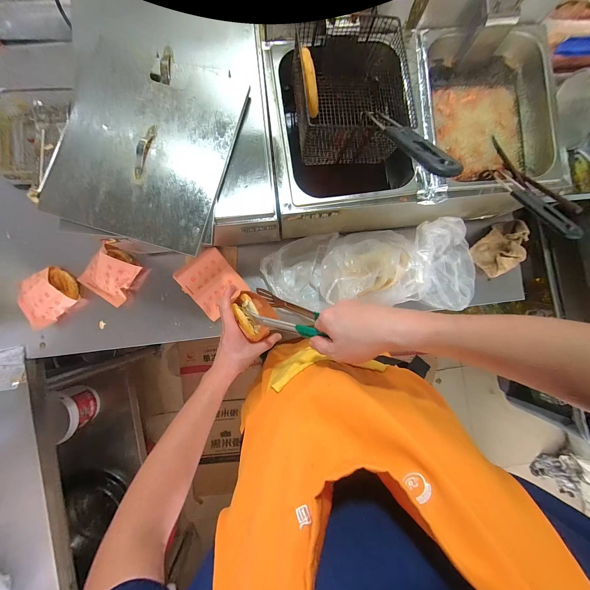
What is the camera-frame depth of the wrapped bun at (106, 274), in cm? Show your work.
Edges: (89, 261), (131, 289)
Real size across the view ≈ 12.1 cm
Apparent size = √((131 − 89)² + (289 − 261)²) = 50 px
Focal length ≈ 250 px
Distance = focal length × real size / apparent size = 250 × 12.1 / 50 = 60.5 cm
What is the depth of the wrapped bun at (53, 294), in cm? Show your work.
Edges: (21, 312), (75, 279)
Real size across the view ≈ 15.1 cm
Apparent size = √((75 − 21)² + (312 − 279)²) = 63 px
Distance = focal length × real size / apparent size = 250 × 15.1 / 63 = 59.9 cm
